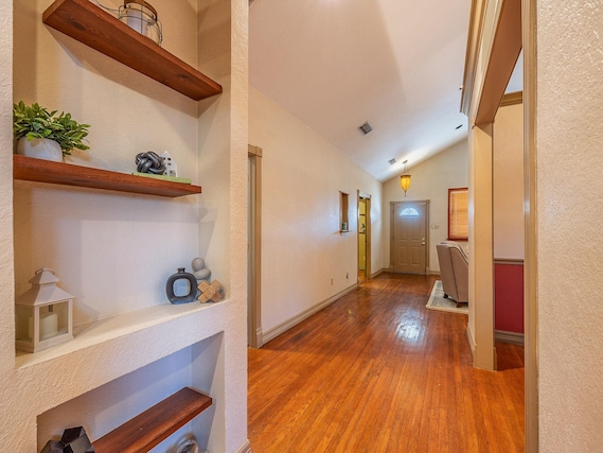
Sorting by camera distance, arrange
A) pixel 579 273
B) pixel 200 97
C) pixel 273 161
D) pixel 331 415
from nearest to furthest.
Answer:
pixel 579 273
pixel 200 97
pixel 331 415
pixel 273 161

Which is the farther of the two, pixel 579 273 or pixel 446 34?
pixel 446 34

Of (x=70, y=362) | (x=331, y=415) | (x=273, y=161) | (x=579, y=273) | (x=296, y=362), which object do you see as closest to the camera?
(x=579, y=273)

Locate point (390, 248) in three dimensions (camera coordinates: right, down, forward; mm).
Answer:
(2569, 647, 7916)

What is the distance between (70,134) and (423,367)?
2.92 m

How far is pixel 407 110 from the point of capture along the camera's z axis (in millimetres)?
4297

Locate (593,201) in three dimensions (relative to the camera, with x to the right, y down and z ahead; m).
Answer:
(0.51, -0.04, 0.47)

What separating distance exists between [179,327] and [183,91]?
3.73 feet

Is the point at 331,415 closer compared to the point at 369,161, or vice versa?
the point at 331,415

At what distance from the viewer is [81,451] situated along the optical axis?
0.92 m

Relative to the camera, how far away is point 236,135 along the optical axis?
1.41 metres

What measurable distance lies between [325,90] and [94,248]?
284 centimetres

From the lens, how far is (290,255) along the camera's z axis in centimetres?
344

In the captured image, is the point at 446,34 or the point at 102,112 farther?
the point at 446,34

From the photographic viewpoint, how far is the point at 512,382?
223cm

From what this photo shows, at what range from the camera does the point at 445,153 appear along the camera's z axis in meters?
7.22

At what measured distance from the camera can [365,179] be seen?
20.7 ft

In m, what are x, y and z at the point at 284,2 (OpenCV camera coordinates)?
(-0.13, -1.67, 2.07)

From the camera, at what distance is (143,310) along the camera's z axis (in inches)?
49.3

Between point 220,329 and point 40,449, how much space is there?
68 centimetres

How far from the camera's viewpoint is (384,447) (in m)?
1.61

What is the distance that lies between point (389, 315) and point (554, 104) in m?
3.77

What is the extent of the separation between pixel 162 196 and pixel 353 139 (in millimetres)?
3803
